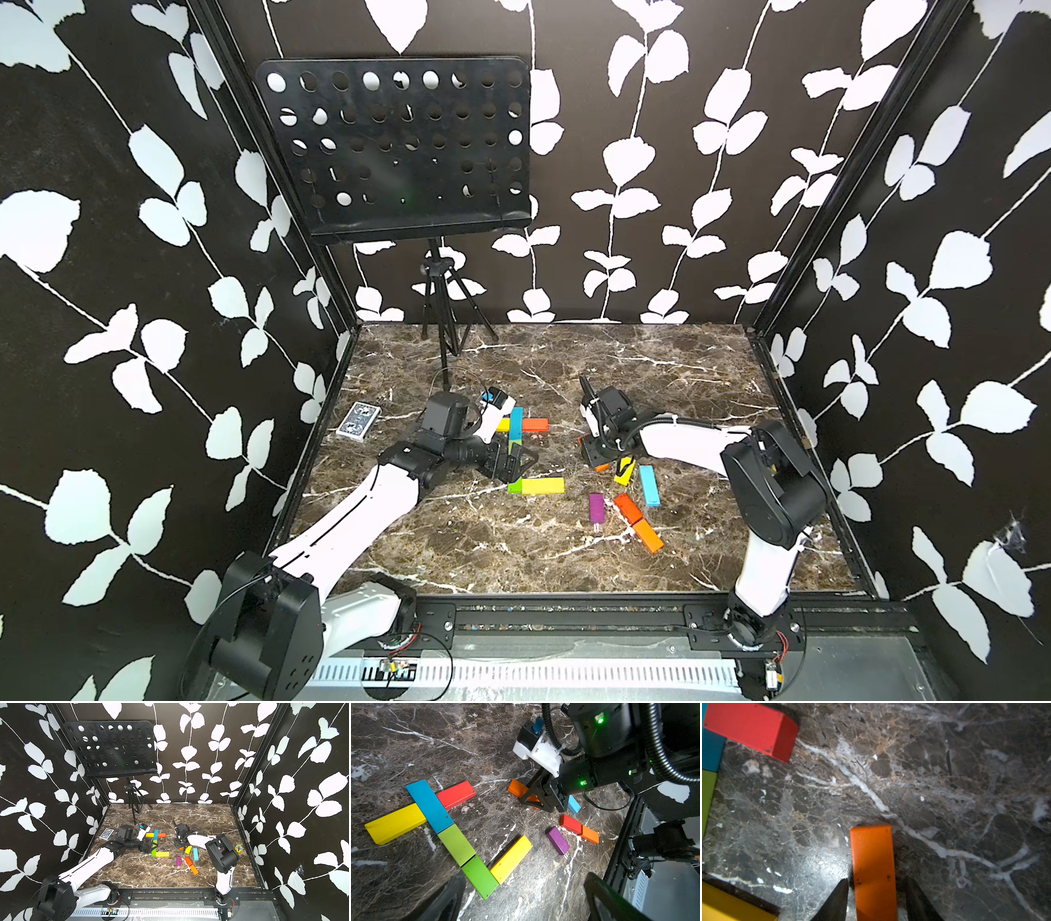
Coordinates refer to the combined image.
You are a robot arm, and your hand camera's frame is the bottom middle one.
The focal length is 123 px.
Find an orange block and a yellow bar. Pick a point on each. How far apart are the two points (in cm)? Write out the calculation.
Orange block: at (517, 788), depth ≈ 28.8 cm
Yellow bar: at (395, 824), depth ≈ 17.6 cm
Offset in the image plane ≈ 18.3 cm
Depth offset = 28.8 - 17.6 = 11.2 cm
Total distance = √(offset in the image plane² + depth offset²) = √(18.3² + 11.2²) = 21.5 cm
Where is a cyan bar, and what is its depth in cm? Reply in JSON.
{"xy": [429, 806], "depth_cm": 20.1}
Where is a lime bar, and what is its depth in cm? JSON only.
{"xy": [456, 844], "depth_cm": 19.9}
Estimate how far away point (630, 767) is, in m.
0.158
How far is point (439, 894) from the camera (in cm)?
7.1
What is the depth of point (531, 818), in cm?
29.3
